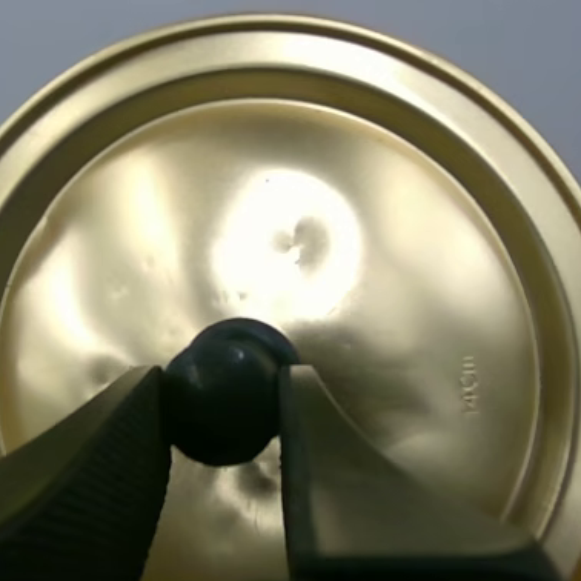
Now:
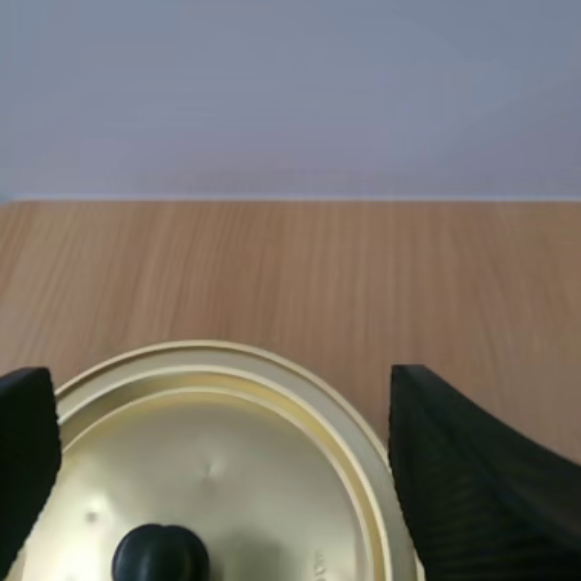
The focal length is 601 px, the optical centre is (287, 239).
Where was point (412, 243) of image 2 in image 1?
hidden
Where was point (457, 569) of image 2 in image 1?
on the gripper
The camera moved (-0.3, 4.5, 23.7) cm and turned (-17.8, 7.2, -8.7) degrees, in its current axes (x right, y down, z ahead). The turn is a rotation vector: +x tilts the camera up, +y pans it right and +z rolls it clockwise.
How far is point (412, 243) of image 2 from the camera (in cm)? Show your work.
Match in image 1: hidden, so can't triangulate
Depth ≈ 35.2 cm
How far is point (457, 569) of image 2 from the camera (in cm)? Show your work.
Match in image 1: it moves with the camera, so can't triangulate
Depth ≈ 8.3 cm
